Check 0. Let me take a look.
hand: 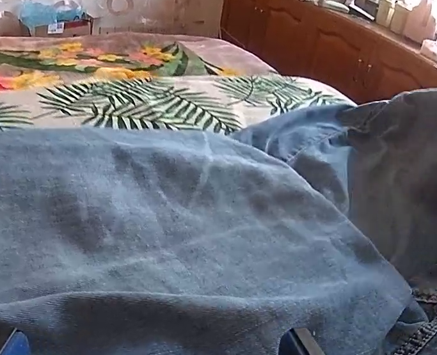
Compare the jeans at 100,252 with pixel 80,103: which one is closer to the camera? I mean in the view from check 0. the jeans at 100,252
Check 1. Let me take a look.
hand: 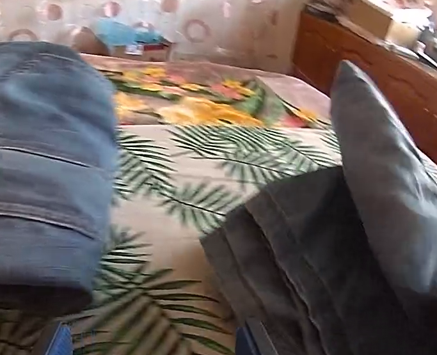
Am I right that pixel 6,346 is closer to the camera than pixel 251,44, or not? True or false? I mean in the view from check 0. true
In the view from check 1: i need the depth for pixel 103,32 approx. 180.2 centimetres
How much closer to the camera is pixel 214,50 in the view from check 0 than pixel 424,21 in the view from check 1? 23.6 centimetres
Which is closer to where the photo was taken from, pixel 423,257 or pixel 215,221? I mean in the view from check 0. pixel 215,221
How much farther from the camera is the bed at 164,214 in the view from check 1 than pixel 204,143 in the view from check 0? 5.4 centimetres
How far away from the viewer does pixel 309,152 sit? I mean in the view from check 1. approx. 45.8 centimetres
